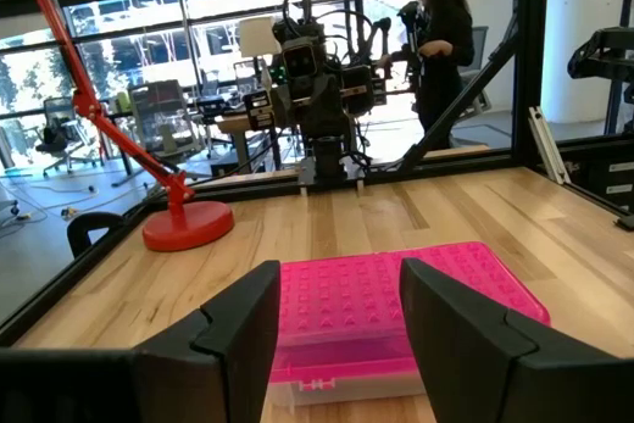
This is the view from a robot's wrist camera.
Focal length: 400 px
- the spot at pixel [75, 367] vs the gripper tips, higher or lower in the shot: lower
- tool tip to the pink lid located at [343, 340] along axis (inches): 5.1
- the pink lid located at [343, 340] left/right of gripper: right
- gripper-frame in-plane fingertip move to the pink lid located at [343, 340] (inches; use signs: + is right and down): [0.6, 4.8]
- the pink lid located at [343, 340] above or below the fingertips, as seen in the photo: below
